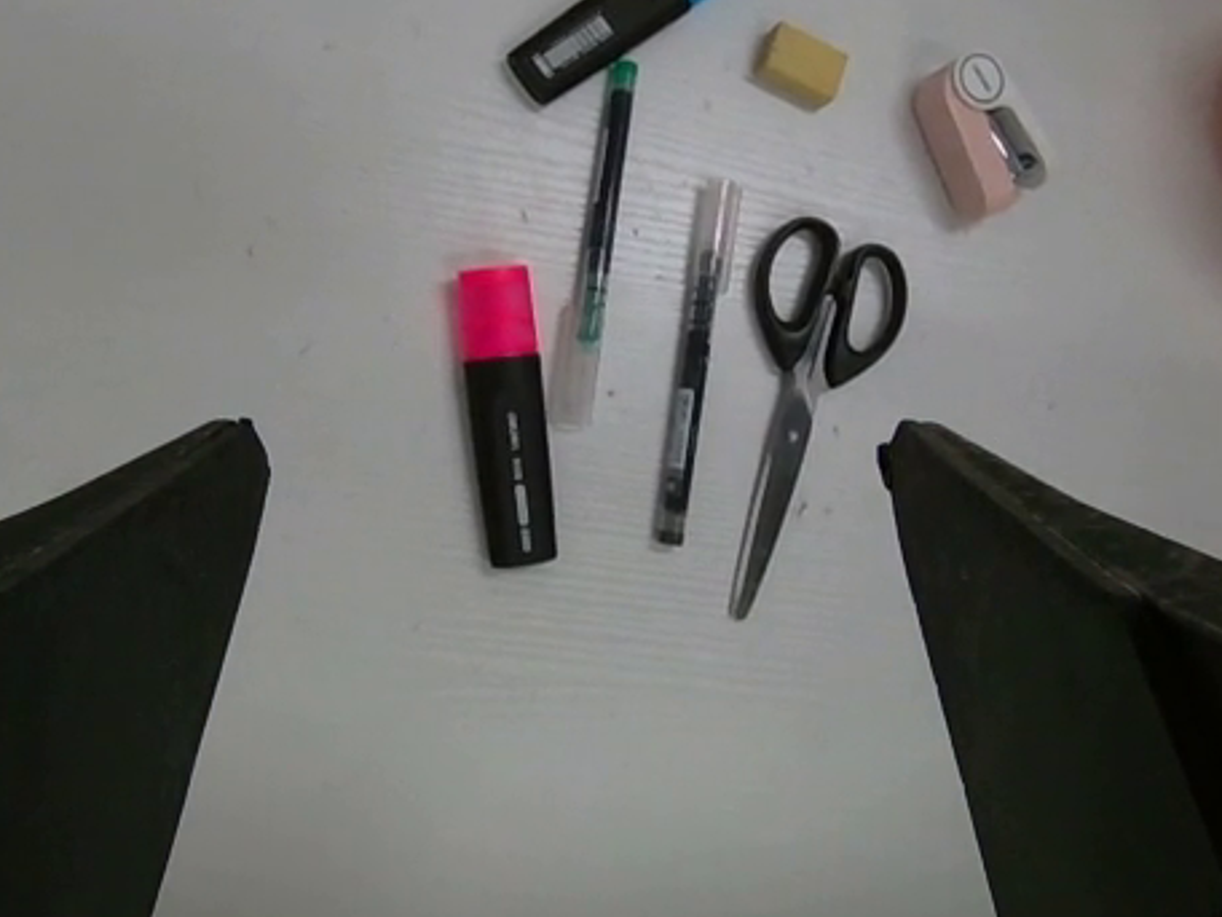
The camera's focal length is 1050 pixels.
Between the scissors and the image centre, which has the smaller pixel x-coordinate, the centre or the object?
The centre
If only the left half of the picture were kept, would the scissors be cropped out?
Yes
